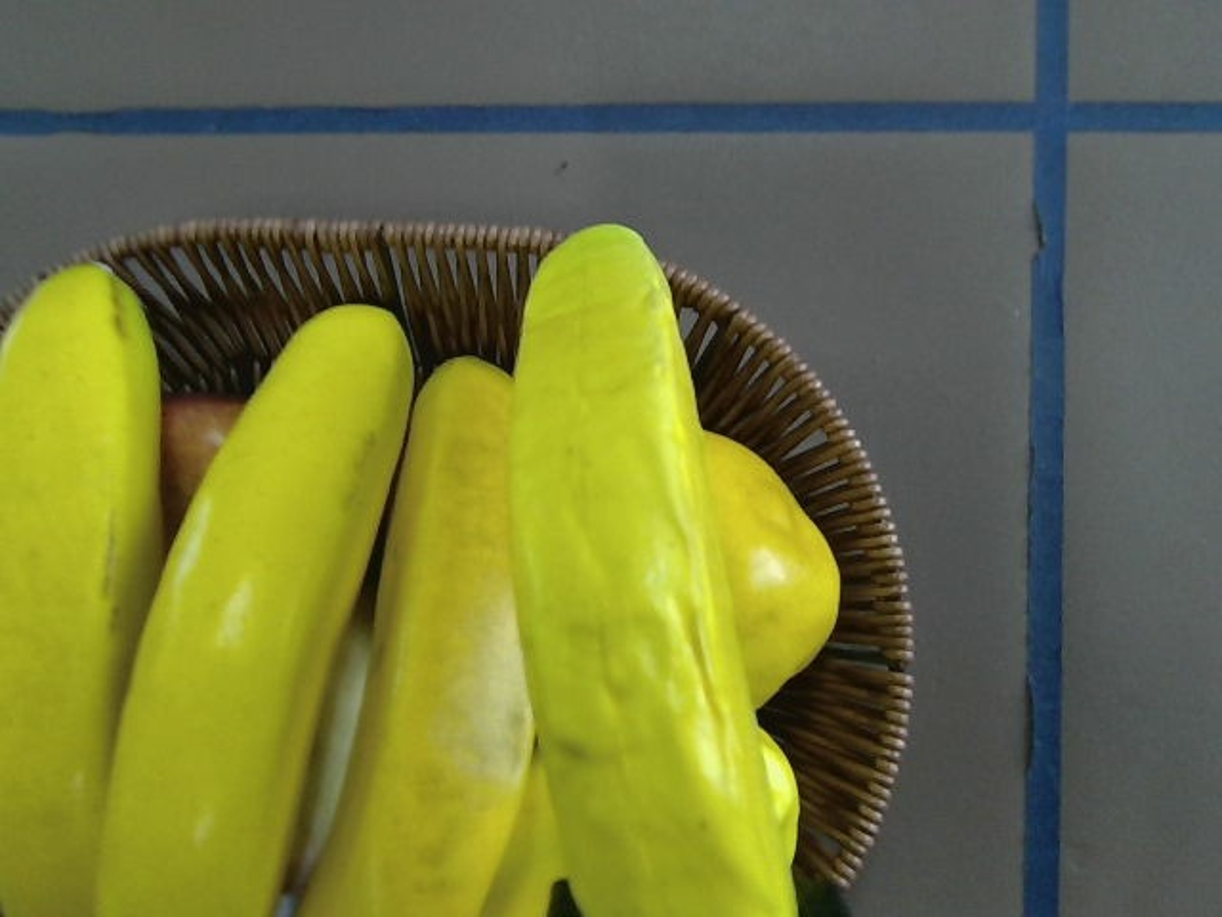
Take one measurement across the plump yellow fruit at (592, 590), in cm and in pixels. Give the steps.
Real size ≈ 3.0 cm
Edge pixels: (519, 605), (721, 565)
Size in pixels = sqrt((721 - 519)^2 + (605 - 565)^2) = 206 px
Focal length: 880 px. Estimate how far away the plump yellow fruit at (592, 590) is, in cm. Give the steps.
Depth = focal length * real size / size in pixels = 880 * 3.0 / 206 = 12.8 cm
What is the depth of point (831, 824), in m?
0.232
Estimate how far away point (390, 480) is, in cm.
22.0
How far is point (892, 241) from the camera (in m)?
0.286
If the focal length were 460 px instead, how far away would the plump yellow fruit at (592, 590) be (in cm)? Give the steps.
Depth = focal length * real size / size in pixels = 460 * 3.0 / 206 = 6.7 cm
